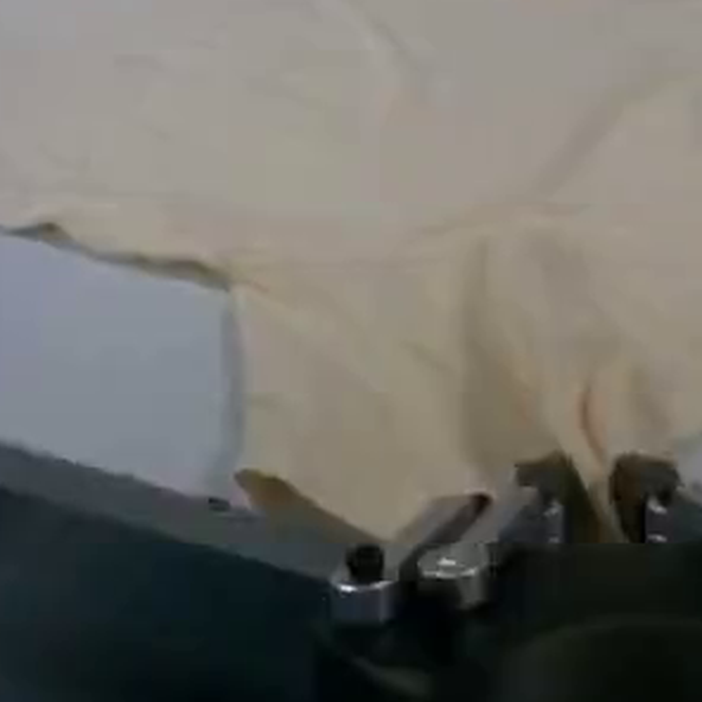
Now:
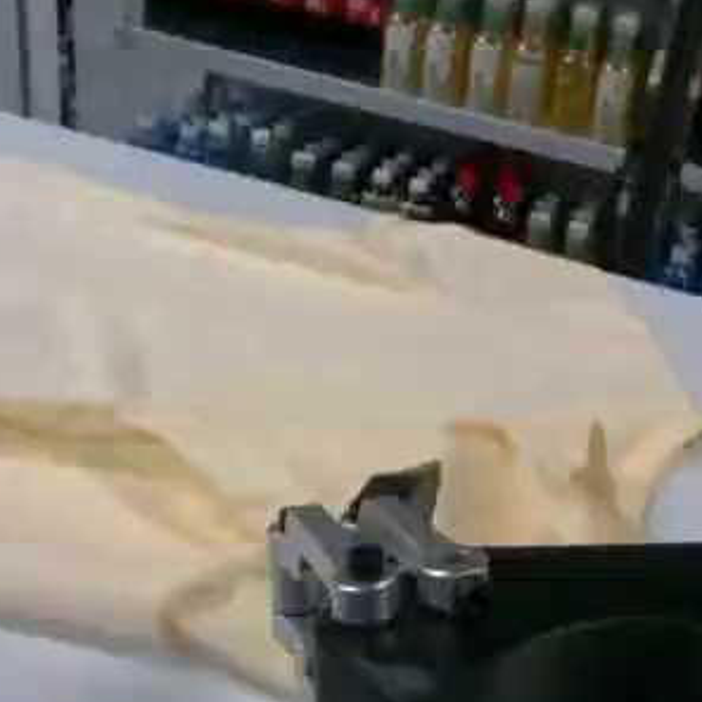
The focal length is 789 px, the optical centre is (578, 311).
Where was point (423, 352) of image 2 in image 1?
[594, 31]
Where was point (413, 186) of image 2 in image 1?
out of view
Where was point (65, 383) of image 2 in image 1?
[351, 45]
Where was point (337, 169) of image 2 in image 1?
out of view
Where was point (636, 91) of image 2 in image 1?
out of view
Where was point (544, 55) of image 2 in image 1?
out of view
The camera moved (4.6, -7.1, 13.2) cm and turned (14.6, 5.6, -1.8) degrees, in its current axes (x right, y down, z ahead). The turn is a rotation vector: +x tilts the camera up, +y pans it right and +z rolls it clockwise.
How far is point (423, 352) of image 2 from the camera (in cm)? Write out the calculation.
Same point in image 1: (594, 31)
Lens distortion: small
With the camera's turn undone = (594, 31) rotated by (-14.6, -5.6, 1.8) degrees = (523, 242)
Parallax in y = 242 - 352 = -110 px
Pixels from centre = 242 - 311 = -69 px
Depth = (focal length * move down - pixels from centre * move ahead) / parallax = (789 * (-7.1) - (-69) * 13.2) / (-110) = (-5601.9 - (-910.8)) / (-110) = -4691.1 / (-110) = 42.6 cm
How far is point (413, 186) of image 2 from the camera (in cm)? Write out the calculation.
Same point in image 1: out of view, so can't triangulate
Depth ≈ 136.1 cm
